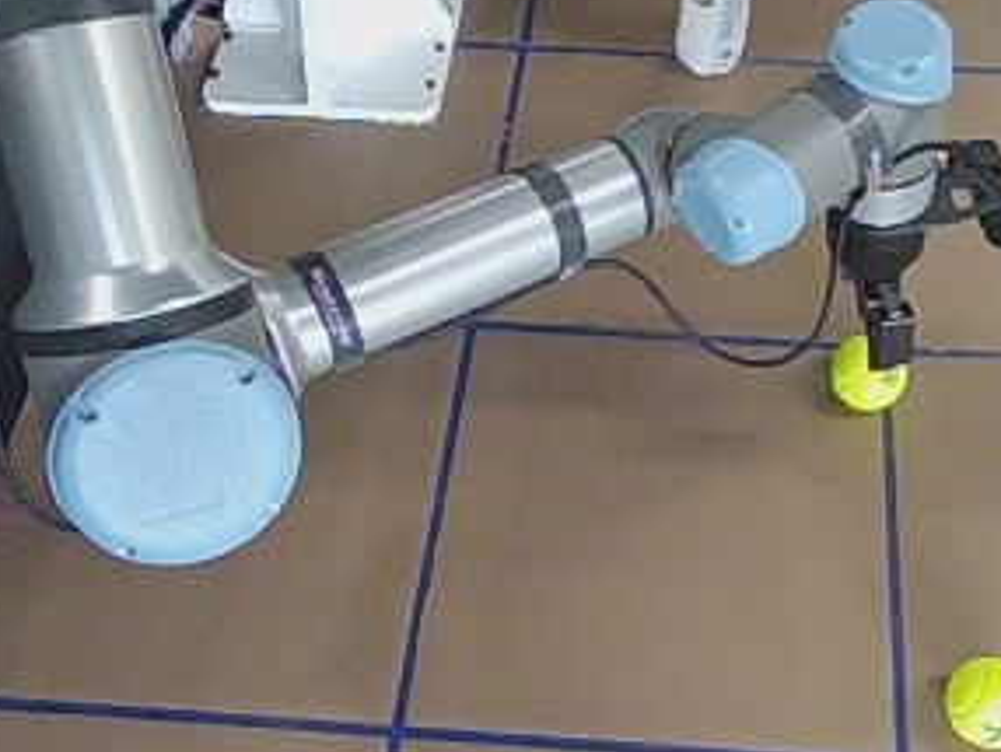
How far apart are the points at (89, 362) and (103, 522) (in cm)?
7.7
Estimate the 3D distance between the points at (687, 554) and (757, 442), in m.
0.131
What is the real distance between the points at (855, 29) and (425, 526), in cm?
57.3
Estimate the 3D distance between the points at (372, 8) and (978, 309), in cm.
72.2
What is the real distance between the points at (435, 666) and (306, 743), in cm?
11.5
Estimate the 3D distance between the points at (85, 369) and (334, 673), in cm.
50.6
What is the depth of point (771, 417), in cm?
119.1
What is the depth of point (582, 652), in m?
1.062
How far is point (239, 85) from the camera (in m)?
1.419
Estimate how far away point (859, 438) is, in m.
1.181
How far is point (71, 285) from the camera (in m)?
0.616
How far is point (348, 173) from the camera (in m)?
1.367
